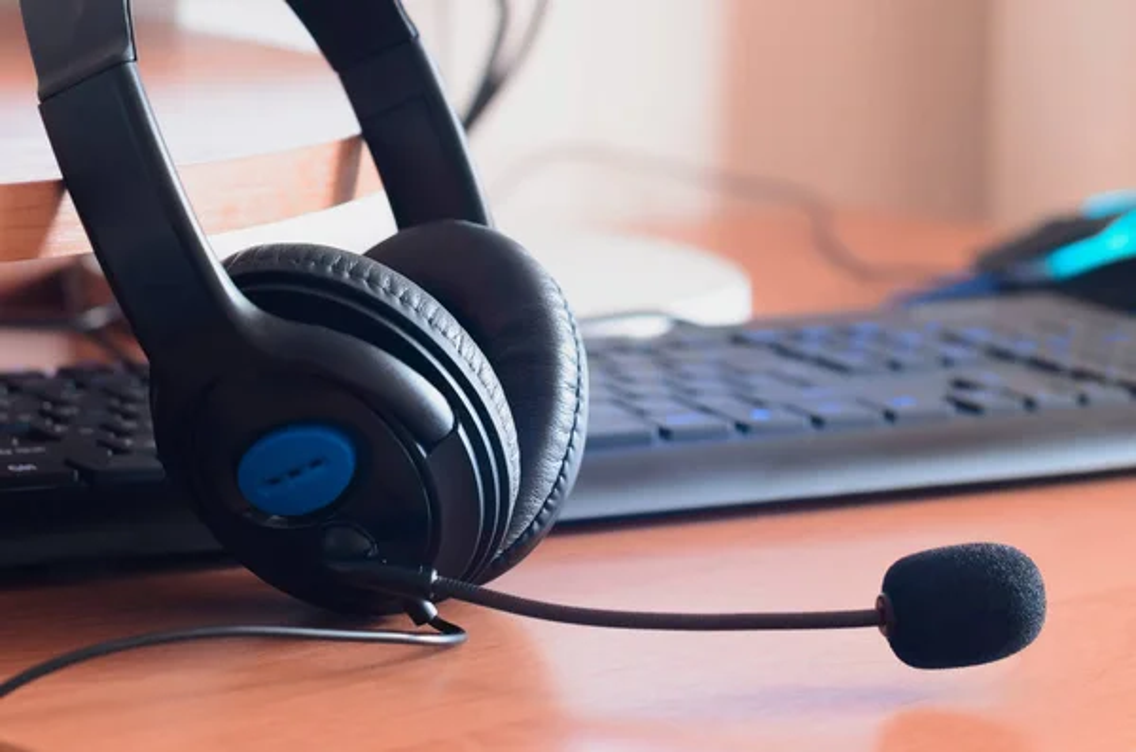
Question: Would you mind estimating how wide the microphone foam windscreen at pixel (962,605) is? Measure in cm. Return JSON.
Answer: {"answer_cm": 2.6}

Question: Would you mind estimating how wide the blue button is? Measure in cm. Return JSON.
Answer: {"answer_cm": 2.7}

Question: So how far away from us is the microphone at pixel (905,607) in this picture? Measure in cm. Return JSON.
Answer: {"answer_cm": 50.9}

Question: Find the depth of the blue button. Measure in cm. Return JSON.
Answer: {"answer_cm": 52.1}

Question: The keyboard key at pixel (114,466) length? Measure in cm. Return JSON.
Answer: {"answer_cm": 2.5}

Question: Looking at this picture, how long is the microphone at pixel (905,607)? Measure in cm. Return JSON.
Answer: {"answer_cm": 15.4}

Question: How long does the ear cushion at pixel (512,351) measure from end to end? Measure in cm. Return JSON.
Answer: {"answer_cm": 7.5}

